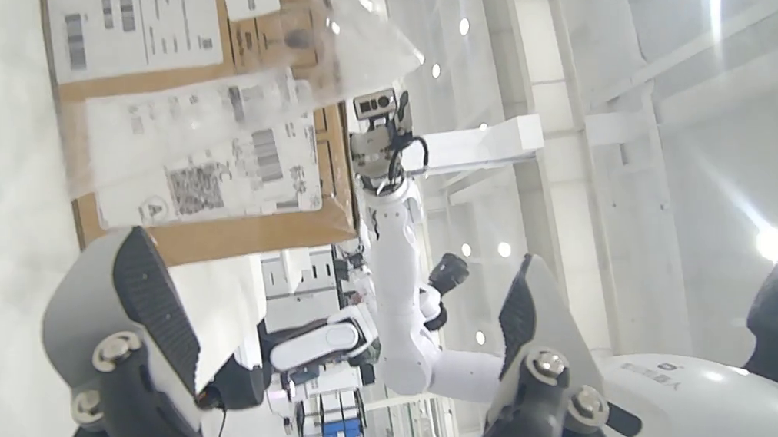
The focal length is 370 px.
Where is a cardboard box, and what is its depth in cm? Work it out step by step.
Location: (164, 16)
Opposite edges: (52, 79), (327, 40)
Size in the image = sqrt((327 - 52)^2 + (79 - 40)^2) = 278 px
Real size: about 15.9 cm
Distance from the camera = focal length * real size / size in the image = 370 * 15.9 / 278 = 21.2 cm
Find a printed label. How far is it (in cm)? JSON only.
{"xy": [264, 170], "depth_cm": 21.3}
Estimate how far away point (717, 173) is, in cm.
388.5
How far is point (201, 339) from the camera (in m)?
0.394
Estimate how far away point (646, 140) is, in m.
4.651
